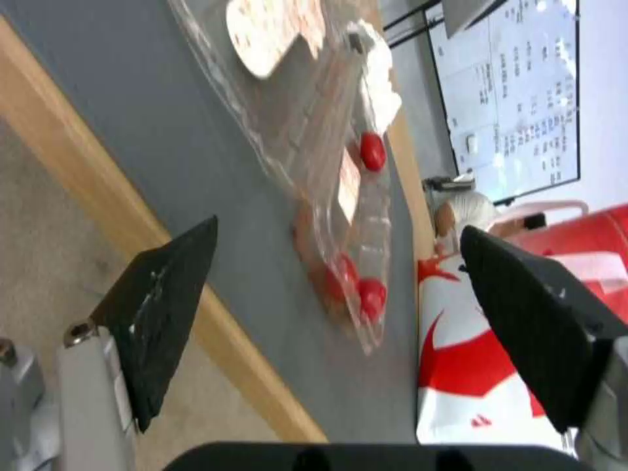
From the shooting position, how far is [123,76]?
0.12 meters

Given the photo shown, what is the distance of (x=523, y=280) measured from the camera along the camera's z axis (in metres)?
0.09

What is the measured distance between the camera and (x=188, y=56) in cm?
14.6

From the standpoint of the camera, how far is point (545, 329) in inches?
3.45

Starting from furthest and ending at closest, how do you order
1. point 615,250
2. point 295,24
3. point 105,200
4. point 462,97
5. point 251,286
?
1. point 462,97
2. point 615,250
3. point 295,24
4. point 251,286
5. point 105,200

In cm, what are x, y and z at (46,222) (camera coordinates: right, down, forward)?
(-57.2, -2.4, 67.5)

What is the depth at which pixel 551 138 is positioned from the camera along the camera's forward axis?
2.81 m

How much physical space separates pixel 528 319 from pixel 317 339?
0.14 m

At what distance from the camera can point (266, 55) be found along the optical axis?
19.1cm

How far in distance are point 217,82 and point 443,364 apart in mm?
375

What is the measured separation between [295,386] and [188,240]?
4.28 inches

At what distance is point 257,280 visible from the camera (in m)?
0.17

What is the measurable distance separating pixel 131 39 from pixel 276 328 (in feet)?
0.39

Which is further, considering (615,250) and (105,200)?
(615,250)

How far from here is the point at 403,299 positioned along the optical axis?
453 millimetres

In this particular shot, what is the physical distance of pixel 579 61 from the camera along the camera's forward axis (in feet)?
8.07

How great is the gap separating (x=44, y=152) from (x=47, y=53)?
2.4 cm

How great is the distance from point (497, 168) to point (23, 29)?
11.876 ft

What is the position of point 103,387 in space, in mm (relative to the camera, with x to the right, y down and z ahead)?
(-43, 23, 65)

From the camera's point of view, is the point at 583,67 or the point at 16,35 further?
the point at 583,67

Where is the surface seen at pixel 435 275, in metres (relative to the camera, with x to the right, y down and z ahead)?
(0.207, 0.048, 0.539)

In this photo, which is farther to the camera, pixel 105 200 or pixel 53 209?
pixel 53 209

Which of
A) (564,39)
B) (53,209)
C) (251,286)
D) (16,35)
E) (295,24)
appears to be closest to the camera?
(16,35)
